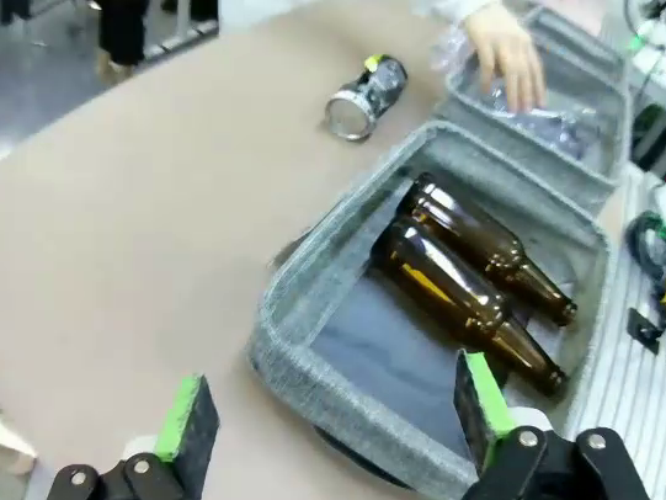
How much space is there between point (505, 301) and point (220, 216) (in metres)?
0.255

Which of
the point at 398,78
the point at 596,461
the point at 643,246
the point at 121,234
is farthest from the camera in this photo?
the point at 643,246

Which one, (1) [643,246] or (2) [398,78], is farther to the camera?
(1) [643,246]

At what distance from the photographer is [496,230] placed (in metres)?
0.377

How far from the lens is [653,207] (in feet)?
2.645

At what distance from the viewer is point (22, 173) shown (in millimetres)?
368

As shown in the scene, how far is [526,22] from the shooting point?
2.257 feet

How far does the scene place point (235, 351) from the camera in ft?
1.057

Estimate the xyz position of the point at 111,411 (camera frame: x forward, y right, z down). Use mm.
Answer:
(273, -155, 114)

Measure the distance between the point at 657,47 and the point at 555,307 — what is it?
1.961m

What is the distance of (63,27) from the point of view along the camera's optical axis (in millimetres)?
2017

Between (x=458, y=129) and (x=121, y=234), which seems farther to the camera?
(x=458, y=129)

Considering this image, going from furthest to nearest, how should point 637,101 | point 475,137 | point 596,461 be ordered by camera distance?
point 637,101, point 475,137, point 596,461

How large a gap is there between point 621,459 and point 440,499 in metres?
0.214

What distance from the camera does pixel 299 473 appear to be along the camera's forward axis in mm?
282

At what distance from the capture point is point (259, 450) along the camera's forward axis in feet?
0.936

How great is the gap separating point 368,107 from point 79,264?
1.043 ft

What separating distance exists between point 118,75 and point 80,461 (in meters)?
1.780

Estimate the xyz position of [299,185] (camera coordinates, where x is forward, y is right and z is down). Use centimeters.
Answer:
(42.9, -3.2, -6.3)

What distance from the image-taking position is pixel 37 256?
0.323 m

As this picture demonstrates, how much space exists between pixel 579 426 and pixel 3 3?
2.720 m

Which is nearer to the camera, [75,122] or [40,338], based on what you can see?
[40,338]

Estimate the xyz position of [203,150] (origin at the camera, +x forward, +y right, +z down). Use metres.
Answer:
(0.430, -0.130, -0.100)
